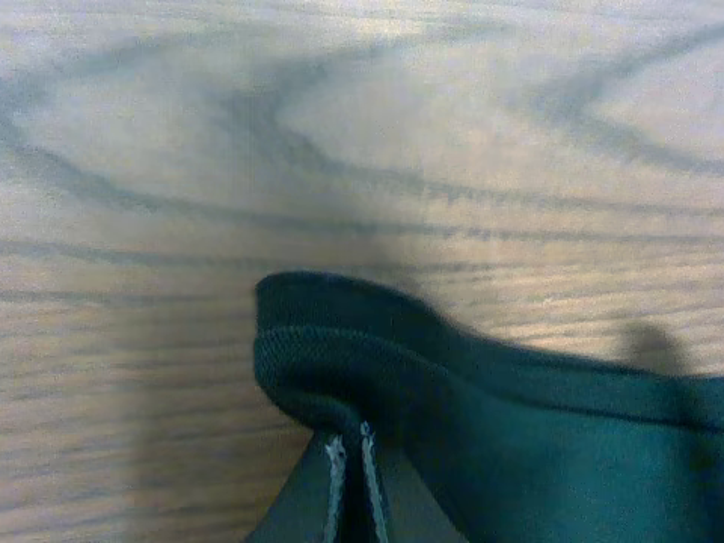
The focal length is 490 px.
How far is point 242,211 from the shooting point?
0.494ft

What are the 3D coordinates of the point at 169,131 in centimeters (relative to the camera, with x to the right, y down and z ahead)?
(-6.2, -4.5, 15.6)

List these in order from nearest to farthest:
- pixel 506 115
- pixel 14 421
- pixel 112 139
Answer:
pixel 14 421 → pixel 112 139 → pixel 506 115

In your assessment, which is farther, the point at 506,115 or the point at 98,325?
the point at 506,115

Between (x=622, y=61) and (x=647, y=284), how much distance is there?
0.300 ft

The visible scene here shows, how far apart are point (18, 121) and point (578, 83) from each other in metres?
0.19

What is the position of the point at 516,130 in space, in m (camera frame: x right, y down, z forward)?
(0.054, -0.050, 0.173)

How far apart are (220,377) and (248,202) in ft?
0.18

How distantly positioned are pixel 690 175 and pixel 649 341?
67mm

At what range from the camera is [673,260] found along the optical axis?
165 mm

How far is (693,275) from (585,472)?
7.7 centimetres

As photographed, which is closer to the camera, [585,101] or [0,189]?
[0,189]

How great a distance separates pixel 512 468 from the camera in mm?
136

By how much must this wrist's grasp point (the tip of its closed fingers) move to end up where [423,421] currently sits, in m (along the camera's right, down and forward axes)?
(0.019, 0.008, 0.040)

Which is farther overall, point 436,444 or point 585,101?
point 585,101

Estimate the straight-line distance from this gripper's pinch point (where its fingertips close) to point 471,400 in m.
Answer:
0.06

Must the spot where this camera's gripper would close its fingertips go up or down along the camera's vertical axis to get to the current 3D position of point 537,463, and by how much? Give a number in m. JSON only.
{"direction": "down", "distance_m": 0.020}

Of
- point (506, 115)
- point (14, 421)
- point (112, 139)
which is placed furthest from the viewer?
point (506, 115)

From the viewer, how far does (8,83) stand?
154 millimetres

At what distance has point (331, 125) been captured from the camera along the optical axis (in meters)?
0.16

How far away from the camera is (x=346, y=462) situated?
0.279 feet

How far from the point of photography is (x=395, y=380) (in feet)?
0.45

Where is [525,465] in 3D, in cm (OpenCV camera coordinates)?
(4.6, 5.4, 13.7)

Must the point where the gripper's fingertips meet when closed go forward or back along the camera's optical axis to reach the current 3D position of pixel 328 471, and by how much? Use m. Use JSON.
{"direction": "back", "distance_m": 0.025}

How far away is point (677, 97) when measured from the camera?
0.19 metres

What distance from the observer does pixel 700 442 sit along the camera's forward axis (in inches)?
5.68

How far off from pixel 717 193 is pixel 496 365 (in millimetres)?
109
